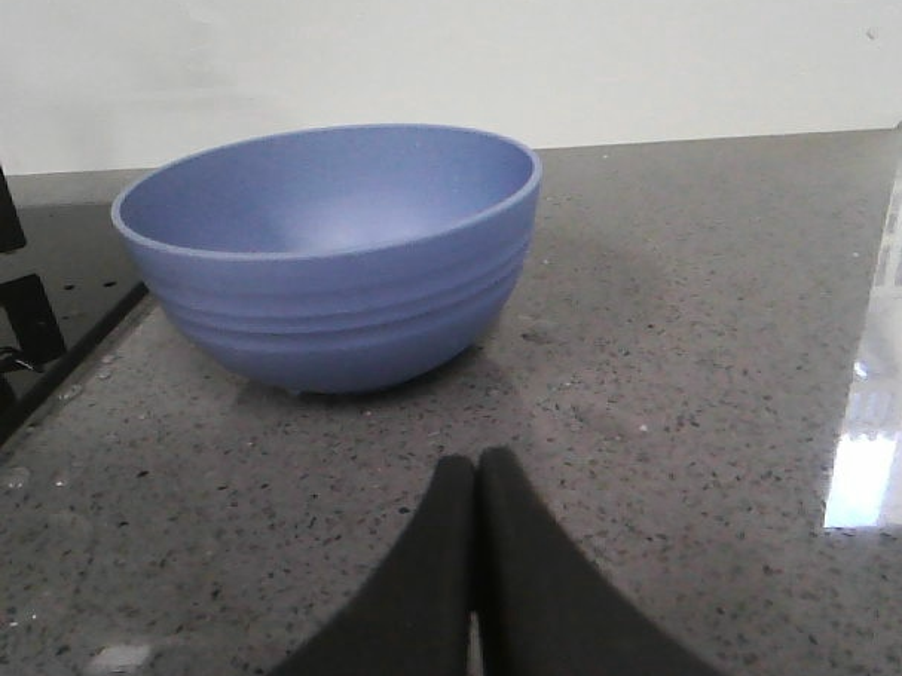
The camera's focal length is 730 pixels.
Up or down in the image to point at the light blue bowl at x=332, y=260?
The answer is up.
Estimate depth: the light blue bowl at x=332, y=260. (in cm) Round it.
Approximately 20 cm.
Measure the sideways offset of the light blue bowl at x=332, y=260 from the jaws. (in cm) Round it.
Close to 4 cm to the left.
